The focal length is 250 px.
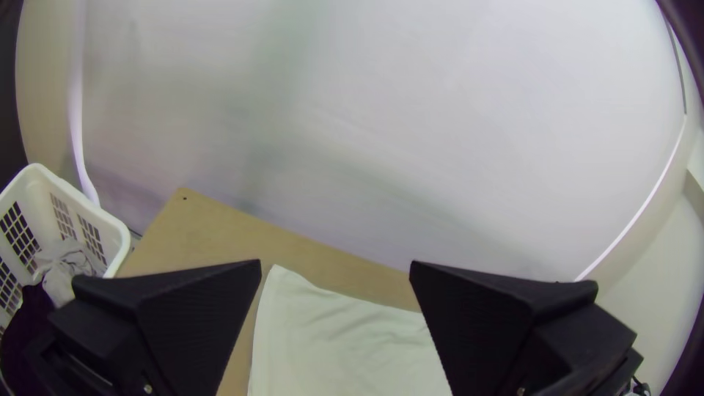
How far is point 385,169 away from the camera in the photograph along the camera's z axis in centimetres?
47.8

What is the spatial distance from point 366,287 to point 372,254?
0.173 metres

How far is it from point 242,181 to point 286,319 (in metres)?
0.297

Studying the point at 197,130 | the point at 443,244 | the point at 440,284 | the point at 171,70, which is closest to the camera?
the point at 440,284

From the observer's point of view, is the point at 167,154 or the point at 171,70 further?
the point at 167,154

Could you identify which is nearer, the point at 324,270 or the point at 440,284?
the point at 440,284

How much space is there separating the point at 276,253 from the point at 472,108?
1.427ft

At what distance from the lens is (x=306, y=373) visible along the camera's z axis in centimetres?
29.4

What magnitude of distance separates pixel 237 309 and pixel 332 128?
389mm

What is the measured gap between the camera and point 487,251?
23.86 inches

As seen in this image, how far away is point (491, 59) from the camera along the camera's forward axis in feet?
1.046

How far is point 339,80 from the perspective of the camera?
0.375 m

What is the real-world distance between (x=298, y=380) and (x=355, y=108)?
1.407ft

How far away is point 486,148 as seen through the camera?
0.429 metres

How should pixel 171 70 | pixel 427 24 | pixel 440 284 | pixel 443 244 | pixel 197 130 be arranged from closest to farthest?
pixel 440 284 < pixel 427 24 < pixel 171 70 < pixel 197 130 < pixel 443 244

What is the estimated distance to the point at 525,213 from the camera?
519 mm

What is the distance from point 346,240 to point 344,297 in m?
0.193

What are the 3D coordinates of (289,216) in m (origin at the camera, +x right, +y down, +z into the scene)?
(-0.101, 0.031, 0.563)

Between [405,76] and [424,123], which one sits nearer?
[405,76]

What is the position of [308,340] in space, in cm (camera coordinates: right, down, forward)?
(-3.8, 20.5, 33.5)

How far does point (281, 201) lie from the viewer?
537mm

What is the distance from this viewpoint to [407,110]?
1.318ft

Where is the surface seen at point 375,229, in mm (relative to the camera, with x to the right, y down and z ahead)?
(95, 60, 571)
